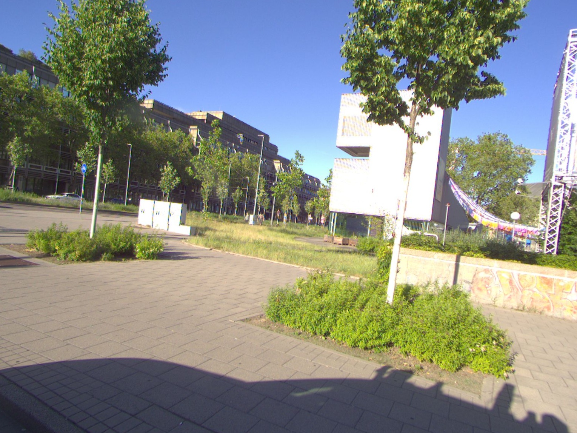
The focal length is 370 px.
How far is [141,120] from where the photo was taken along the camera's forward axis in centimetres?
916

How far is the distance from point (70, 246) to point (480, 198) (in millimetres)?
73347

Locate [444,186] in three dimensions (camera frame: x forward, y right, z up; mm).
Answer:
(35593, 15014, 2739)

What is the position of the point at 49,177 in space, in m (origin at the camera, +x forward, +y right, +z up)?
(64.80, -41.05, 6.36)

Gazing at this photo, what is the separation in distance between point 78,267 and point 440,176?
31.1 metres

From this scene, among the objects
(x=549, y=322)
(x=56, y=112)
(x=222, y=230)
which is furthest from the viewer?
(x=56, y=112)

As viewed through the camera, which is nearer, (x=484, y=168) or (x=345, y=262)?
(x=345, y=262)

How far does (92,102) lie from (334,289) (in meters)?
7.12

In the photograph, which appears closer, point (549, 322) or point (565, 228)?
point (549, 322)

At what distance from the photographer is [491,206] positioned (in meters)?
66.5

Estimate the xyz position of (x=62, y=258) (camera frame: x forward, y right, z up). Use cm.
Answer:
(764, -461, -83)

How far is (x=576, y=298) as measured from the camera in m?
7.13

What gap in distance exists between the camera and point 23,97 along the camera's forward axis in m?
50.2

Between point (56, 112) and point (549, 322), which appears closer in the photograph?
point (549, 322)

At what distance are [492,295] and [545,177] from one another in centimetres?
1166

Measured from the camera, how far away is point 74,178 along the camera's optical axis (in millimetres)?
63564

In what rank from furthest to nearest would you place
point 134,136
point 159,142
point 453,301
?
point 159,142
point 134,136
point 453,301

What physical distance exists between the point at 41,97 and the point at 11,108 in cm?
408

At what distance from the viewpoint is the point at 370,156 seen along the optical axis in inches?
1347

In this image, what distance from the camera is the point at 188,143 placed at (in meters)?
79.0

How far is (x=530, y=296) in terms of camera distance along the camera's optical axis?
7.51 m

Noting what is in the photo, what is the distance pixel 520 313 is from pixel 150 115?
9.45m

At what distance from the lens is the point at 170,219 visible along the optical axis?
19169mm
